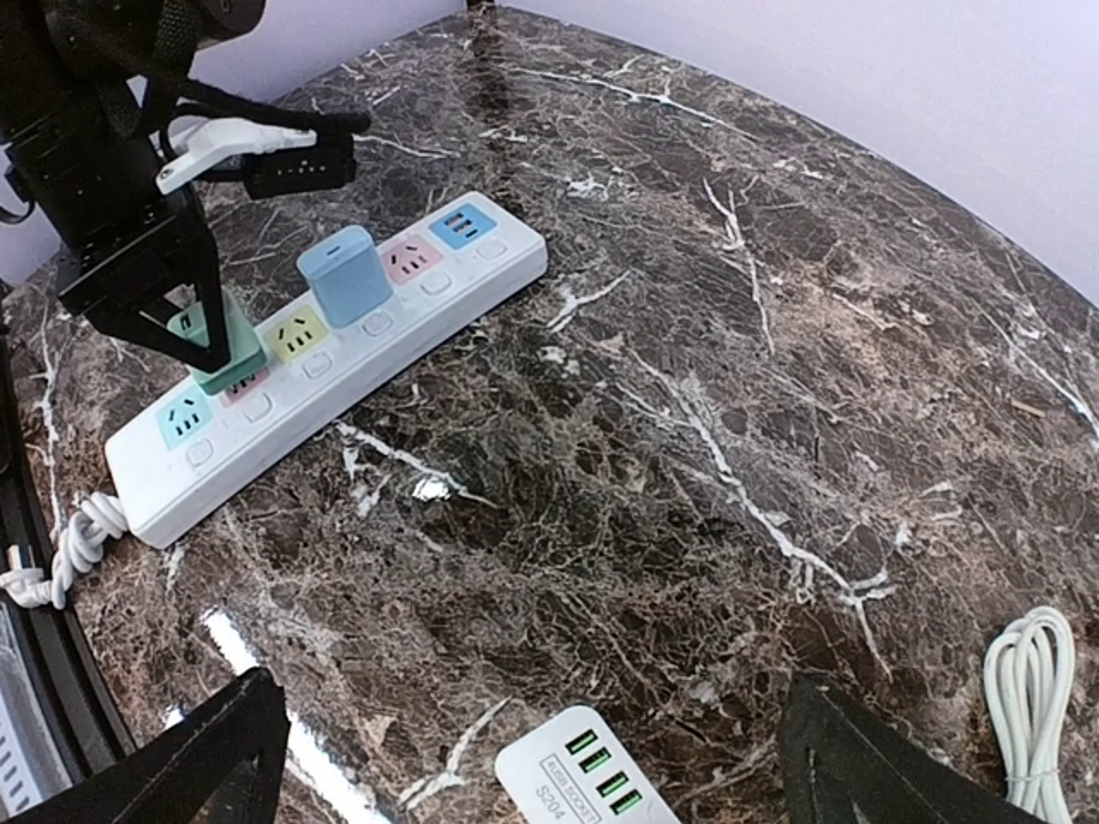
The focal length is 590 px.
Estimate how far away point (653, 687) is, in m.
0.245
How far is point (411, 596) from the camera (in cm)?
27.5
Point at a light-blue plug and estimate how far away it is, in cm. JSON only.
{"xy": [340, 266], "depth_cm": 29.5}
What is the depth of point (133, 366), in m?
0.370
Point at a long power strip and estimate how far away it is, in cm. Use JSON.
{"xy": [193, 450], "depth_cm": 29.2}
